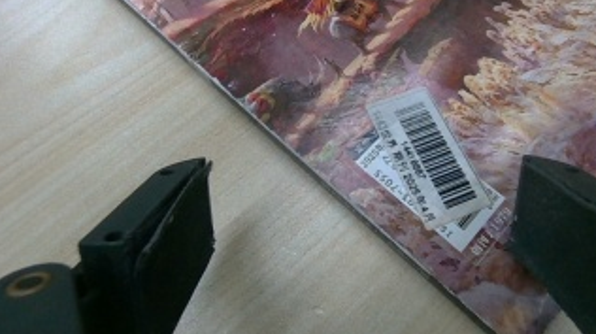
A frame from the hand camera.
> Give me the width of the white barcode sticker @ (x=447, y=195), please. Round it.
Close to 2 centimeters.
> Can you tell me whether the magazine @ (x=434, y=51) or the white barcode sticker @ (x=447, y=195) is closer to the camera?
Closer: the white barcode sticker
